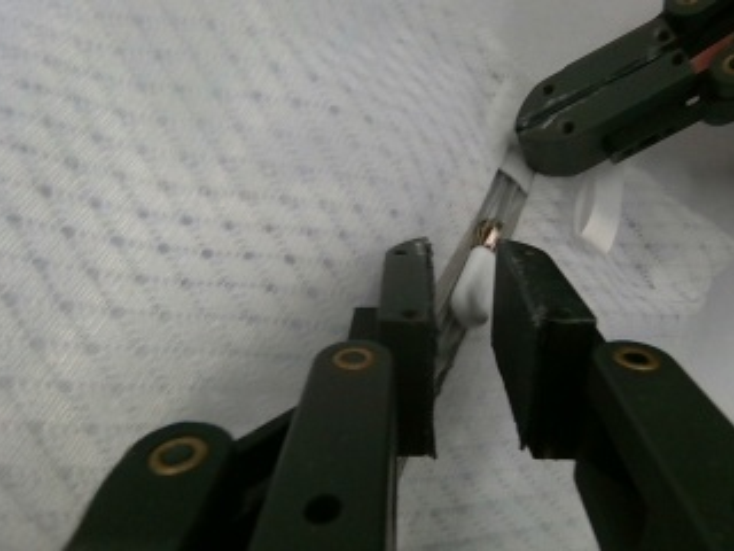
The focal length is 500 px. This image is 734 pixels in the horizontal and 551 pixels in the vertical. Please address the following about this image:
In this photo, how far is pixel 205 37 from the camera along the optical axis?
0.110 meters

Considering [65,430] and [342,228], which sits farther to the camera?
[342,228]

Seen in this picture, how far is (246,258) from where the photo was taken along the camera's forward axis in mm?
103

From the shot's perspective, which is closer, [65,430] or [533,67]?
[65,430]

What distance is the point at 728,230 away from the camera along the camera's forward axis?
16.4cm

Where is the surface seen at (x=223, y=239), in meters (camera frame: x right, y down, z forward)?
(-0.028, -0.007, 0.102)

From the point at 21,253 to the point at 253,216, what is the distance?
3.9 centimetres

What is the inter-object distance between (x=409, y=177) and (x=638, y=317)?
0.262ft

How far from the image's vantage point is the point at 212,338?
0.097 meters

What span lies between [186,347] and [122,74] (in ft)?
0.184

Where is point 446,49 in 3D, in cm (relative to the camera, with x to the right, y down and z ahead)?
(2.2, -6.2, 13.4)

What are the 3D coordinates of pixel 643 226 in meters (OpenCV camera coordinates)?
(0.086, -0.015, 0.147)

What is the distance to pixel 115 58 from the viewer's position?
103mm

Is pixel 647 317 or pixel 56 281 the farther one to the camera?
pixel 647 317

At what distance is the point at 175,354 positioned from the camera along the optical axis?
95 millimetres

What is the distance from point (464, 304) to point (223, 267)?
5.2 cm

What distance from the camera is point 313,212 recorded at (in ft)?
0.362

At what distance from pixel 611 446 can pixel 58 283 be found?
93 millimetres

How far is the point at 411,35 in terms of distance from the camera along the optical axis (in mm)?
131

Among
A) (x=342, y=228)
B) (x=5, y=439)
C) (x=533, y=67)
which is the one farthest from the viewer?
(x=533, y=67)

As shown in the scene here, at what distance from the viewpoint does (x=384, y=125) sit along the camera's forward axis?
0.401 feet

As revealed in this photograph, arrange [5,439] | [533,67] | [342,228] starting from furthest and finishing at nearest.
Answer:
[533,67] → [342,228] → [5,439]
